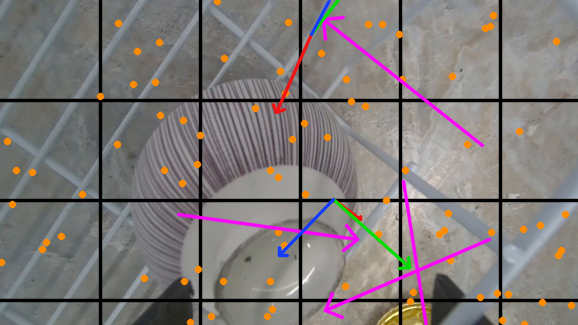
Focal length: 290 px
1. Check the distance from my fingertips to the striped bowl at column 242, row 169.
4.4 cm
